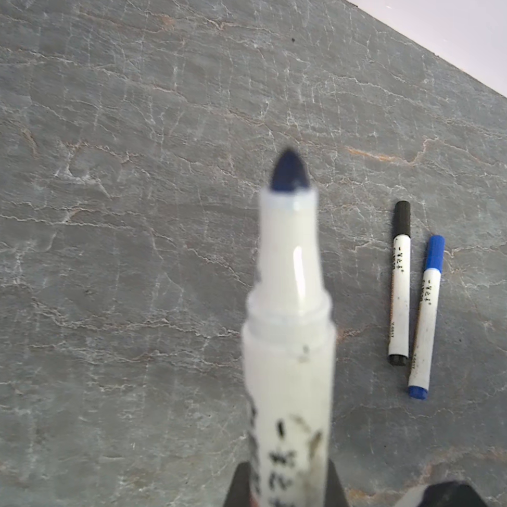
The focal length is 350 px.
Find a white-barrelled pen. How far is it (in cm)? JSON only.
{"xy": [295, 484], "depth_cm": 5.8}
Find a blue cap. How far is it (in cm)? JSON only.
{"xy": [434, 258], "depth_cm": 30.8}
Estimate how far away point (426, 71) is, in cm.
40.7
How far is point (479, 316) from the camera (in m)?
0.321
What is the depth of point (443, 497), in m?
0.135
